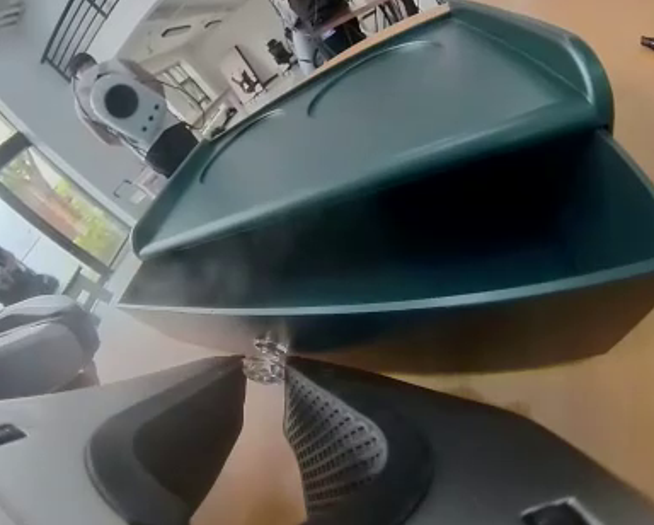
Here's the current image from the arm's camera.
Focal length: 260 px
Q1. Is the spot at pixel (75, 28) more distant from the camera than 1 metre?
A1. Yep.

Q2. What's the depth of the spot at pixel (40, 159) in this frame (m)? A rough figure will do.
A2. 2.5

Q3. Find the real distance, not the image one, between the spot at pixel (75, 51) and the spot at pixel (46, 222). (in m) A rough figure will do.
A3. 3.2

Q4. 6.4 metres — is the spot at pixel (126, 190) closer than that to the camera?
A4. Yep.

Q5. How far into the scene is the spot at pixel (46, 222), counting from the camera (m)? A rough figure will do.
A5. 2.7

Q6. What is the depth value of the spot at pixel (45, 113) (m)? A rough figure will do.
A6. 2.3

